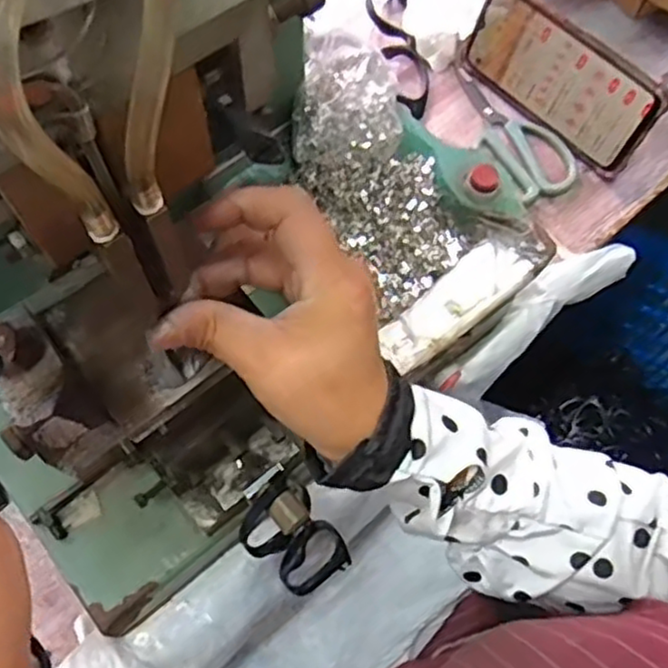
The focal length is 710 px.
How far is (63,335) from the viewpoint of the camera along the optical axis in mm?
310

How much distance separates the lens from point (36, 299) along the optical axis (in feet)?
1.037

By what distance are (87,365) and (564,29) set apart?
0.435 meters

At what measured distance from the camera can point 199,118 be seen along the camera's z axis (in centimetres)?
22.1

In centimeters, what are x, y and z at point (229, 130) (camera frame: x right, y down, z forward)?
(-5.9, -11.4, 39.8)

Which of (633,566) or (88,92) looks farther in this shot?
(633,566)

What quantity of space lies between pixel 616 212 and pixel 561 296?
0.092m

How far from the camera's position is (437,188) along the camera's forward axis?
0.483 m

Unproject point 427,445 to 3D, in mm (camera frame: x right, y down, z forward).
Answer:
(40, 48, 305)

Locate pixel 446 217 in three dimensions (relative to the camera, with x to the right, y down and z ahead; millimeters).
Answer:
(76, -79, 479)

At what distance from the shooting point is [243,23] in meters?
0.205

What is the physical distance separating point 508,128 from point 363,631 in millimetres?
426

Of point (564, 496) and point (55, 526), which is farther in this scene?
point (55, 526)

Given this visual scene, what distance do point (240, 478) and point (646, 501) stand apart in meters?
0.212

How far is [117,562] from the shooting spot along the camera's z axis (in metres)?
0.408

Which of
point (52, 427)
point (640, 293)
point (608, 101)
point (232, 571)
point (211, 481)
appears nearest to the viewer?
point (52, 427)

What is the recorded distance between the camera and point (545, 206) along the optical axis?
22.08 inches

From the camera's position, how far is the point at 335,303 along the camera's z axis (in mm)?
269

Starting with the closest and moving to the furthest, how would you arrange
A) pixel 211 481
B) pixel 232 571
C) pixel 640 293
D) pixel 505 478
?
pixel 505 478
pixel 211 481
pixel 232 571
pixel 640 293

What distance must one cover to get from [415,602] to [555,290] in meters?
0.268

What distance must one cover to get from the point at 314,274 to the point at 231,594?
0.848ft

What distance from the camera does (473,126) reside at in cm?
59.0

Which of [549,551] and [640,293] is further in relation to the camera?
[640,293]
